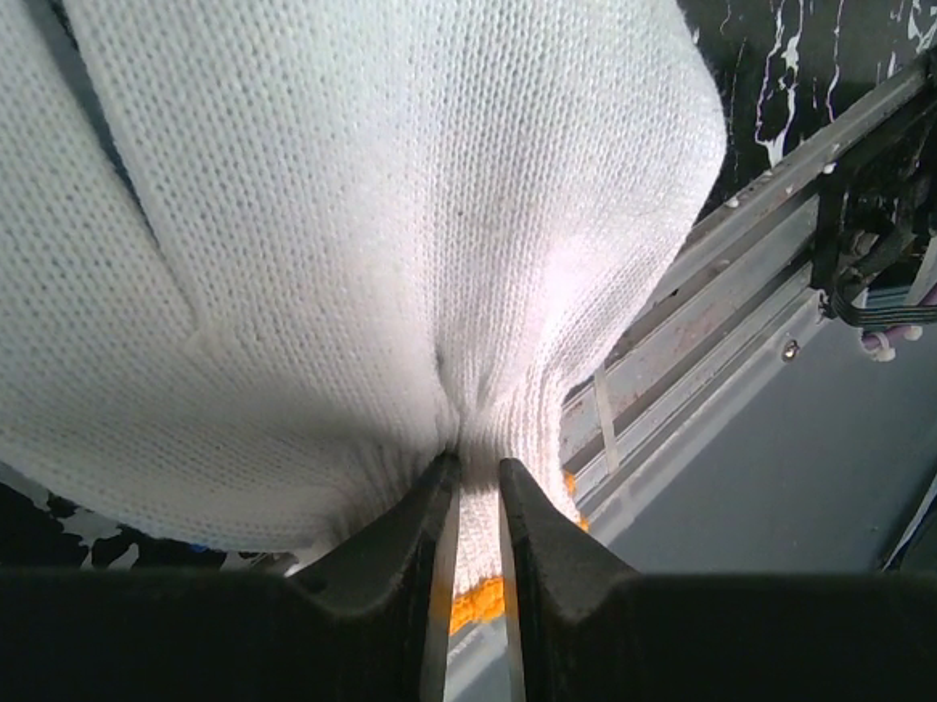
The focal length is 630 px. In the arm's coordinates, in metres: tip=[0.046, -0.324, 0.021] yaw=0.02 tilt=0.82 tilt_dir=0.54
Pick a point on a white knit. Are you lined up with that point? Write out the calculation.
White knit: at (386, 220)
Where the gripper would land, going straight down: (476, 470)
Gap right in the image: about -0.023 m
Gap up in the image: about 0.063 m
Image right, in the arm's axes = (cos(yaw), sin(yaw)) = (cos(0.02), sin(0.02)) = (1.000, 0.020)
Image up, in the arm's axes = (-sin(yaw), cos(yaw)) = (-0.020, 1.000)
Move = gap right * image right + gap up * image up = -0.023 * (1.000, 0.020) + 0.063 * (-0.020, 1.000) = (-0.024, 0.063) m
New position = tip + move = (0.046, -0.324) + (-0.024, 0.063) = (0.022, -0.261) m
Length of the move = sqrt((-0.024)^2 + 0.063^2) = 0.067 m
Lined up (within 0.02 m)? 0.067 >= 0.02, so no
